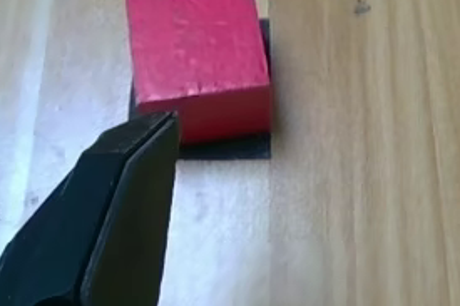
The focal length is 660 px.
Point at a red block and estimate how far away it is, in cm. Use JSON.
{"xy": [199, 66], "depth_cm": 19.3}
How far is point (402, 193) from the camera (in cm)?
21.9
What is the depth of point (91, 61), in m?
0.23
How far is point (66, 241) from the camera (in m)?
0.09
